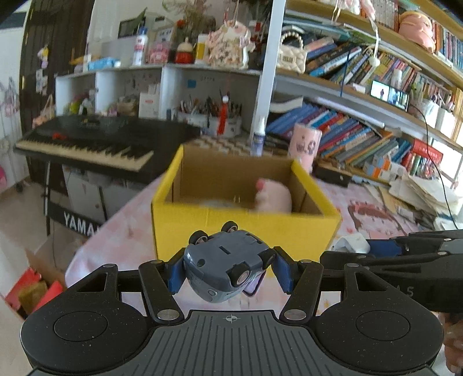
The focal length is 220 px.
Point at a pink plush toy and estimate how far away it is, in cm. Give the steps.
Position in the image: (272, 196)
Endpoints: (256, 194), (291, 196)
Size in pixels = √((291 − 256)² + (196 − 194)²) = 35 px
Real size ≈ 6.7 cm
Distance = focal length × real size / size in pixels = 220 × 6.7 / 35 = 42.1 cm
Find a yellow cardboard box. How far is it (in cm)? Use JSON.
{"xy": [200, 175], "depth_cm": 43.7}
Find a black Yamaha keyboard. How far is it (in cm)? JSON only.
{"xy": [134, 149], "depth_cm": 62.5}
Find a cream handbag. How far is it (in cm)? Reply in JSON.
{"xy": [291, 57], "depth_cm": 57.8}
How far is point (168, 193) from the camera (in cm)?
28.6
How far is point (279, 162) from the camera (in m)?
0.431
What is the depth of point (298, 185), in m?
0.395
